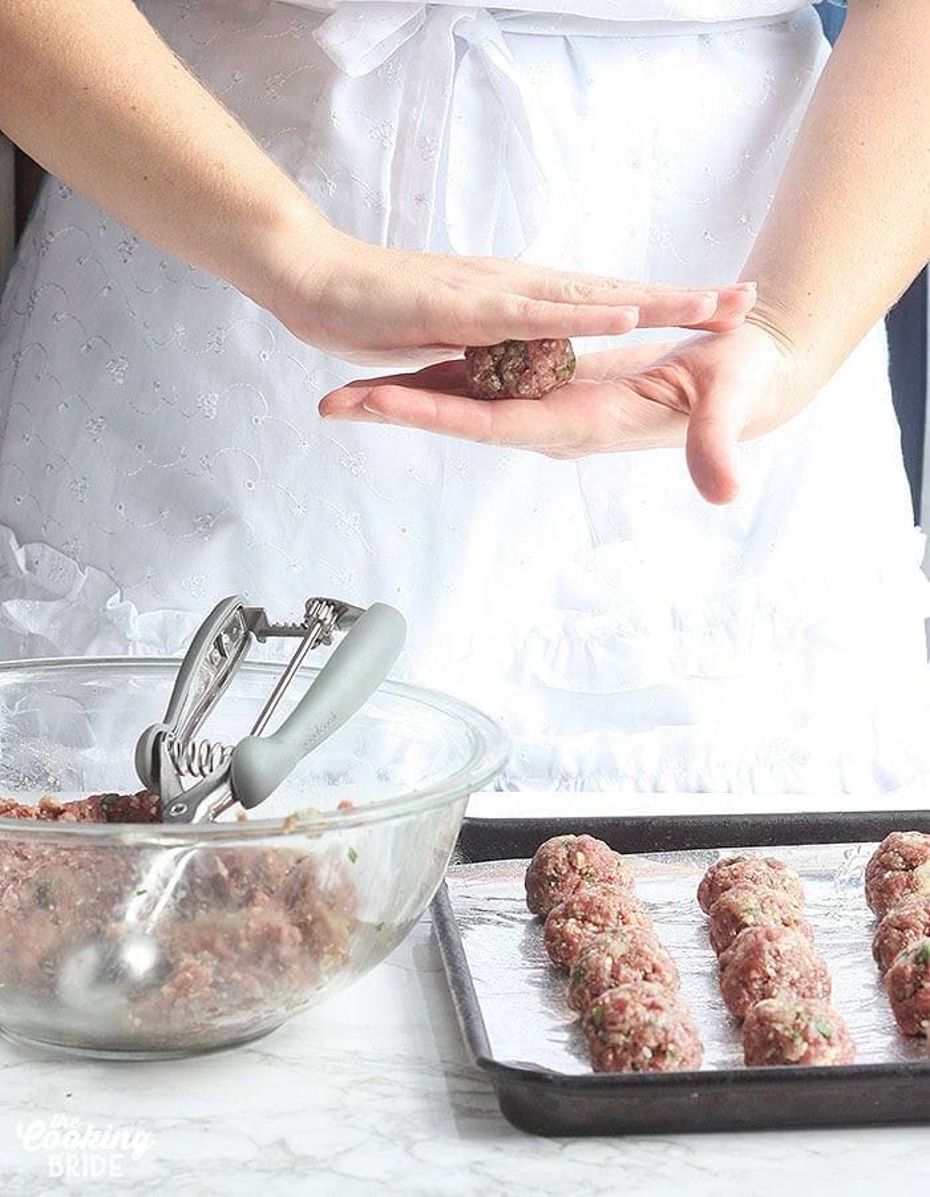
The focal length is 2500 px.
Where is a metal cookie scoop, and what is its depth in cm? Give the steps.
Position in the image: (226, 768)
Edge pixels: (71, 1007), (338, 601)
Span in the image = sqrt((338 - 71)^2 + (1007 - 601)^2) = 486 px
Physical span ≈ 16.5 cm
Depth = focal length * physical span / span in the image = 2500 * 16.5 / 486 = 84.9 cm
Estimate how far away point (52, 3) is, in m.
1.04
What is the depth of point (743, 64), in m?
1.21
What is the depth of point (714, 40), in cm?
120.3
